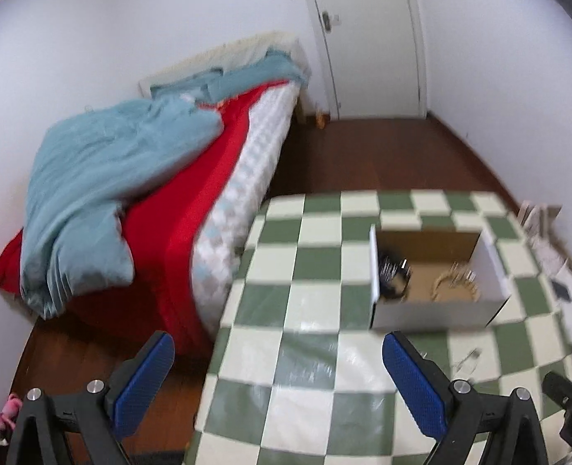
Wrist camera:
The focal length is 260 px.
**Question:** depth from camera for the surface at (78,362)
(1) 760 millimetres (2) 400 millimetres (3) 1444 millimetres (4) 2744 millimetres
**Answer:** (1) 760 millimetres

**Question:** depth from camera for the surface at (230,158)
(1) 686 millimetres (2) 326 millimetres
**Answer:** (1) 686 millimetres

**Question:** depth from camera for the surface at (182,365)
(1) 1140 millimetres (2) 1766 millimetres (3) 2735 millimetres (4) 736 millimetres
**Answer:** (4) 736 millimetres

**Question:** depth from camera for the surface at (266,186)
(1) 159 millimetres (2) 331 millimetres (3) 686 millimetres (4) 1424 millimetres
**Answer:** (3) 686 millimetres

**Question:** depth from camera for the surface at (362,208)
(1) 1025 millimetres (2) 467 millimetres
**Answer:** (2) 467 millimetres

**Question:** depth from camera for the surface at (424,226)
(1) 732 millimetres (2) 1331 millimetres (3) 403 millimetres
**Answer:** (3) 403 millimetres

